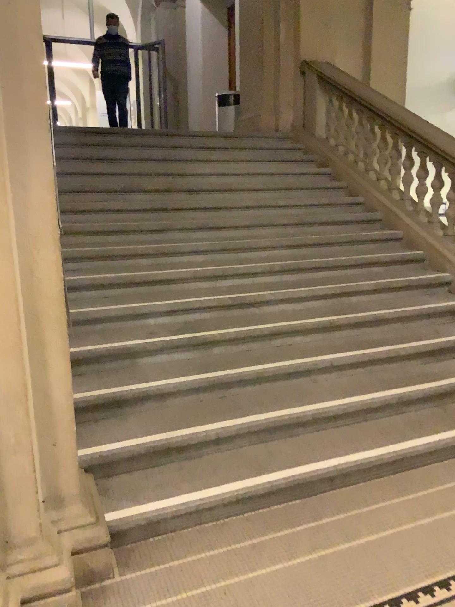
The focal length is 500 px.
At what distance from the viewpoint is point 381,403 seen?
307 cm

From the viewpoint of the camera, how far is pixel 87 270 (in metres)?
3.65

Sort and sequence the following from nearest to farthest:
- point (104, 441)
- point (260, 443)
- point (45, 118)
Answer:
point (45, 118) → point (104, 441) → point (260, 443)

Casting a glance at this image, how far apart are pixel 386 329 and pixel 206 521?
198cm

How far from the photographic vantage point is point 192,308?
3510 mm

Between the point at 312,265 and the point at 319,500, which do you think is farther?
the point at 312,265

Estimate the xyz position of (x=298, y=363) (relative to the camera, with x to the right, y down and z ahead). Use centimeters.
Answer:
(46, 42, 322)

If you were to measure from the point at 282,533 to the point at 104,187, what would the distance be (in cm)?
335

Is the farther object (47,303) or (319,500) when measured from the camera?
(319,500)

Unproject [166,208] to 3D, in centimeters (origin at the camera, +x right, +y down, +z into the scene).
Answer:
(-55, -80, 455)

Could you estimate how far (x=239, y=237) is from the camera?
14.4 ft

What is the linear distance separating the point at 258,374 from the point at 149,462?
865mm

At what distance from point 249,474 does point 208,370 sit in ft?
2.43

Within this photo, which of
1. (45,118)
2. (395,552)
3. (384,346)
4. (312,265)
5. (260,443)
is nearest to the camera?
(45,118)

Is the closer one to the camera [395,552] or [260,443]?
[395,552]

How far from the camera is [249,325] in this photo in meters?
3.44

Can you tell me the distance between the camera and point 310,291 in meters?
3.88

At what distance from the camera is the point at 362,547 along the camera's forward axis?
218 cm

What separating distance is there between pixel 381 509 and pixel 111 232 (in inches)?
111

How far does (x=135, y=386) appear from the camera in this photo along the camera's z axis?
2.86 m

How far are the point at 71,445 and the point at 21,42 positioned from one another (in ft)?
4.84

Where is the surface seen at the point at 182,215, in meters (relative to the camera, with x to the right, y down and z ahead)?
(-0.40, -0.73, 4.52)

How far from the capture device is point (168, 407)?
279cm
